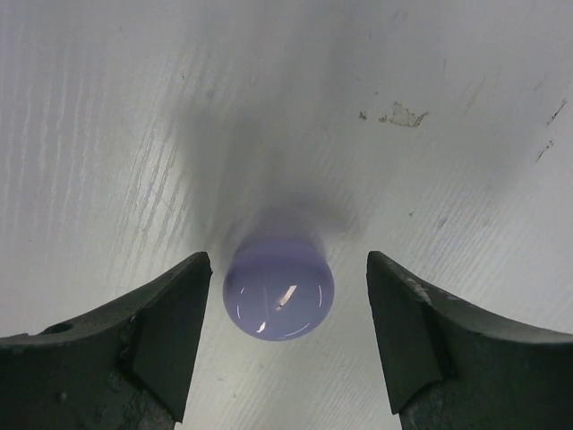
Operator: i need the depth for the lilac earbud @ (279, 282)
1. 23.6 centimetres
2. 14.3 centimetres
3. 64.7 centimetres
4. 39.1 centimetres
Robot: 2
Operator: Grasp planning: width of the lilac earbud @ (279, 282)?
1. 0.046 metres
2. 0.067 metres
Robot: 1
